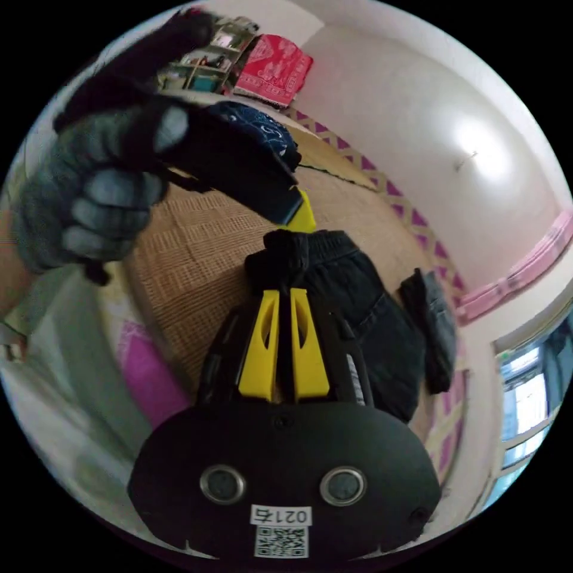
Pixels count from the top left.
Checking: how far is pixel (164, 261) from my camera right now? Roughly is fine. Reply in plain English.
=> The scene depth at pixel (164, 261) is 24 centimeters.
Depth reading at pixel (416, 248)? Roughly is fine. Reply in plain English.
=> Pixel (416, 248) is at a depth of 124 centimeters.
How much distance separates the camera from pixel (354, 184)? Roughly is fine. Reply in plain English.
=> From the lens, pixel (354, 184) is about 102 centimeters away.
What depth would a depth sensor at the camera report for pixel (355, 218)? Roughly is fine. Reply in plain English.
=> From the lens, pixel (355, 218) is about 69 centimeters away.
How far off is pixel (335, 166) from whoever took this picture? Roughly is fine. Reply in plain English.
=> In camera coordinates, pixel (335, 166) has a depth of 102 centimeters.
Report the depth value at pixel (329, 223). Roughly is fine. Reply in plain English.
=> The depth of pixel (329, 223) is 54 centimeters.
